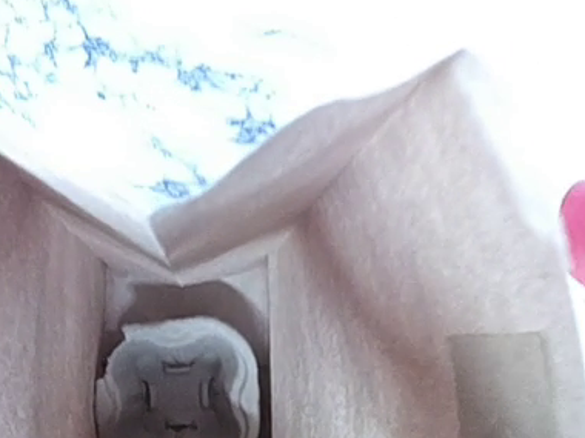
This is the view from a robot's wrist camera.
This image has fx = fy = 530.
i need the depth for the surface at (86, 20)
Use centimetres. No need to be exact. ~40 centimetres.
Could you work out the distance between the surface at (83, 298) and the surface at (183, 51), in centimetres? No need to be exact. ~23 centimetres.
From the camera's point of view, how much farther is the surface at (65, 13) than the surface at (83, 298), in centimetres? No need to be exact. ~12 centimetres.
Tell me the distance between the camera and the surface at (548, 308). Use centimetres. No need to be exact. ~9 centimetres.
hey which is further back, the surface at (183, 51) or the surface at (85, 408) The surface at (183, 51).
If I'm looking through this camera, how far away is the surface at (106, 162), in centimetres? No need to be exact. ~38 centimetres.
